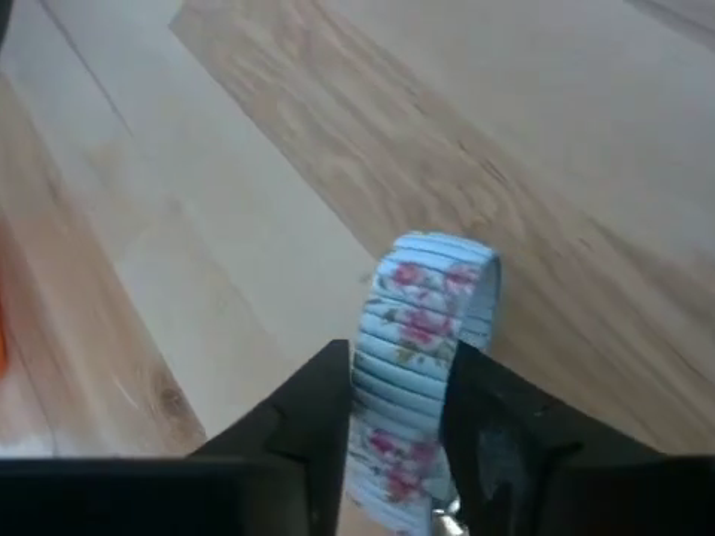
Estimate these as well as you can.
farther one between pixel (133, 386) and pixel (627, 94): pixel (133, 386)
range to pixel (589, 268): 4.6 in
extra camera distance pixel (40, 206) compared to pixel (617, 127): 4.7 in
